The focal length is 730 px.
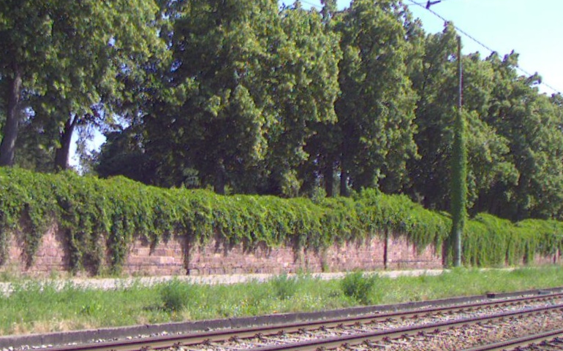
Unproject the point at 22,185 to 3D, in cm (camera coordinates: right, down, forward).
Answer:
(-661, 18, 1789)

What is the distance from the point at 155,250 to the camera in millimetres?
22601

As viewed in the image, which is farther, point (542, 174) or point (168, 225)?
point (542, 174)

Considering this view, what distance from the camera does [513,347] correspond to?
38.8ft

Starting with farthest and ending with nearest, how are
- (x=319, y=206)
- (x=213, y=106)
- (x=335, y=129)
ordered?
1. (x=335, y=129)
2. (x=319, y=206)
3. (x=213, y=106)

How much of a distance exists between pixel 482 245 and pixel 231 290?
3340cm

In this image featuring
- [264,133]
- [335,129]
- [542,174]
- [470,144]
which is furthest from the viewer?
[542,174]

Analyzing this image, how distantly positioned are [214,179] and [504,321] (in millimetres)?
19317

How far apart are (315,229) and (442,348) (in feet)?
62.7

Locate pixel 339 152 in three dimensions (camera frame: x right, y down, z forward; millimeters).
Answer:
(2962, -1115, 41300)

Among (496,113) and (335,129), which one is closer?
(335,129)

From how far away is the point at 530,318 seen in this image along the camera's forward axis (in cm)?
1643

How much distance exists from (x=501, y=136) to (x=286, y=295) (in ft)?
138

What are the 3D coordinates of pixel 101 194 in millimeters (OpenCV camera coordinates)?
(-5033, 479, 20148)

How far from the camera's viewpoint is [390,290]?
19.5 m

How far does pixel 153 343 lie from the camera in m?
9.75

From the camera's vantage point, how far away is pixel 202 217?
24.1 metres

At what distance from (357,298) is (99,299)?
256 inches

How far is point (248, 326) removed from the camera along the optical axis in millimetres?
11571

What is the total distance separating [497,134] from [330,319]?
38.6 metres

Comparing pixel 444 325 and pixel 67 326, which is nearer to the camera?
pixel 67 326

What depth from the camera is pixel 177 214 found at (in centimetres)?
2297

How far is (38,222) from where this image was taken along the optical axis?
1838 cm
